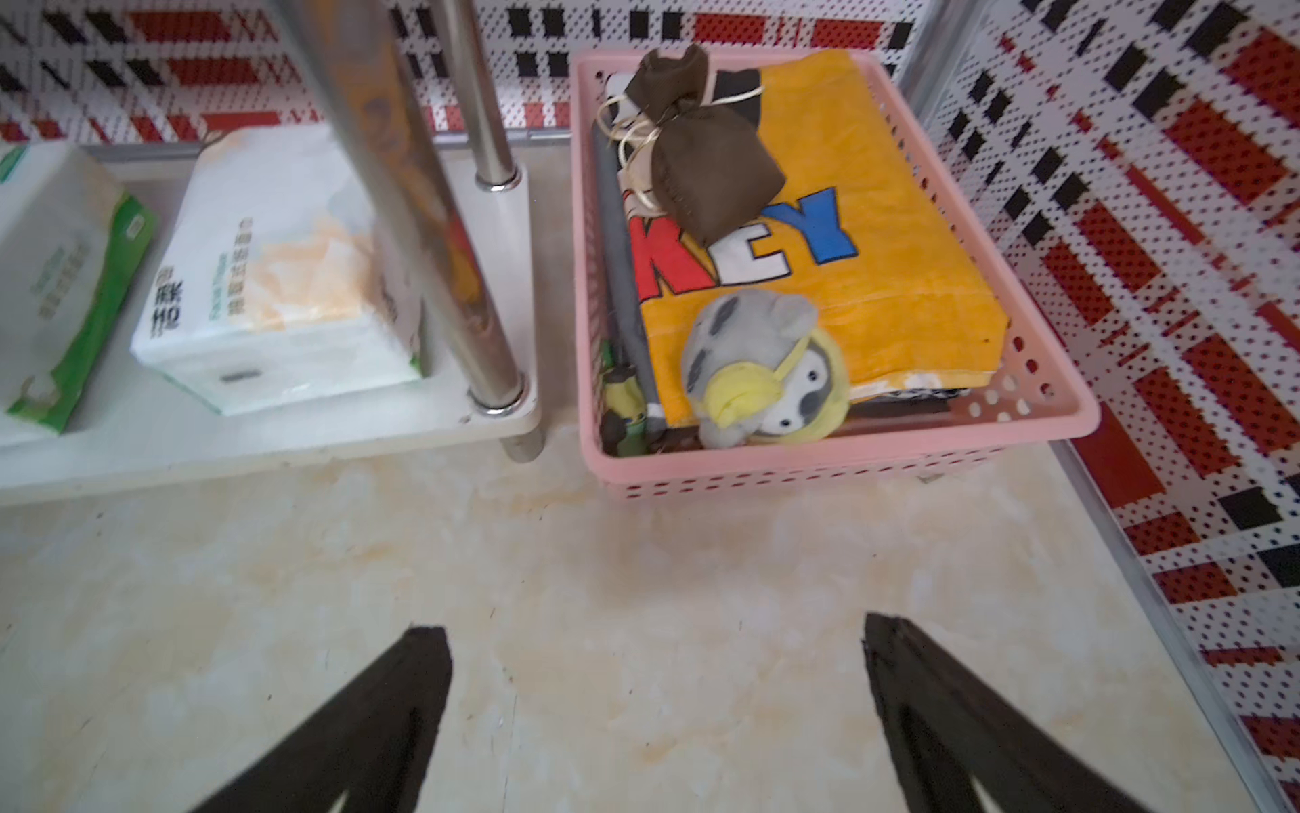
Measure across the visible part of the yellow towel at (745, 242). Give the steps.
Physical span ≈ 20.1 cm
Edge pixels: (634, 259), (938, 213)
Apparent span = √((938 − 634)² + (259 − 213)²) = 307 px
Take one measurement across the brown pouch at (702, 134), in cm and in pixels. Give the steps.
Physical span ≈ 6.2 cm
Edge pixels: (650, 168), (736, 113)
Apparent span = √((736 − 650)² + (168 − 113)²) = 102 px
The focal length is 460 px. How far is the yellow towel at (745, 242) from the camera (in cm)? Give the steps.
Distance = focal length × physical span ÷ apparent span = 460 × 20.1 ÷ 307 = 30.1 cm
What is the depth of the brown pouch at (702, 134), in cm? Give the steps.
Distance = focal length × physical span ÷ apparent span = 460 × 6.2 ÷ 102 = 28.0 cm
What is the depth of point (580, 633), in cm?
24.3
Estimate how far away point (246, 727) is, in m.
0.22
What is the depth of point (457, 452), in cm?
28.8
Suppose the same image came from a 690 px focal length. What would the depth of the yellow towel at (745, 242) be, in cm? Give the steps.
Distance = focal length × physical span ÷ apparent span = 690 × 20.1 ÷ 307 = 45.2 cm
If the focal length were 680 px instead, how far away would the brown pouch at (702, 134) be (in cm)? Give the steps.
Distance = focal length × physical span ÷ apparent span = 680 × 6.2 ÷ 102 = 41.3 cm
